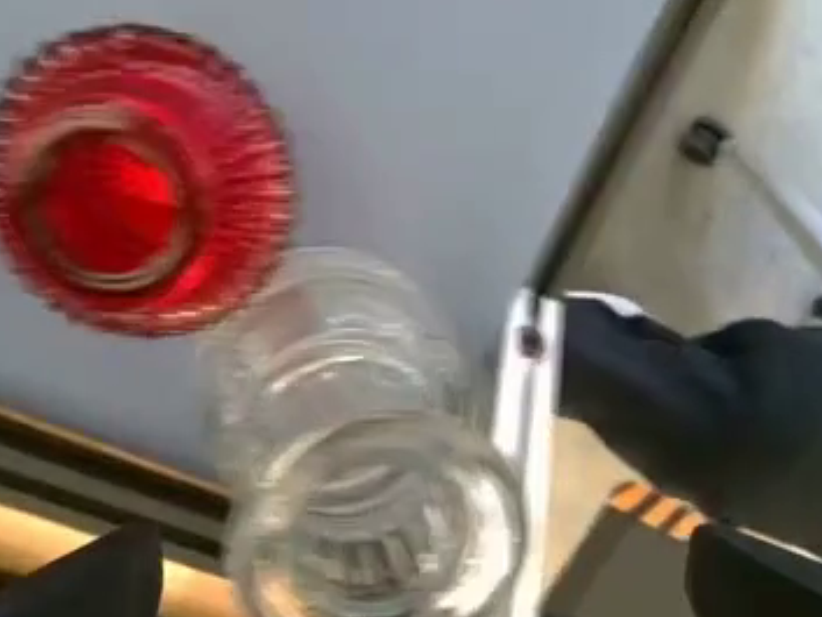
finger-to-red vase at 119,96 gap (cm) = 8.9
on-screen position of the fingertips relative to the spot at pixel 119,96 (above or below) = below
